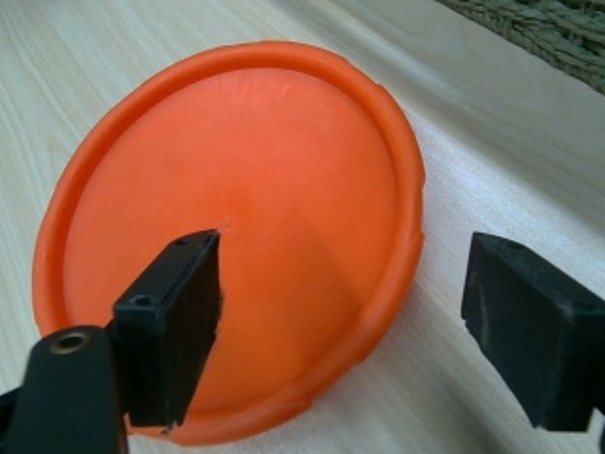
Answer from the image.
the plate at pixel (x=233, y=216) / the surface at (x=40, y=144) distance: 137 millimeters
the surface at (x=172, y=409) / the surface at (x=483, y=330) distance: 65 millimeters
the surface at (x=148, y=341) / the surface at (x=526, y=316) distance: 66 millimeters
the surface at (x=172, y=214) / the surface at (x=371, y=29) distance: 118 millimeters
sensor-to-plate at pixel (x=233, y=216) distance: 159 millimeters
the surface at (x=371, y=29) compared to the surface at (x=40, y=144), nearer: the surface at (x=371, y=29)
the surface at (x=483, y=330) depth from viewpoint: 89 millimeters
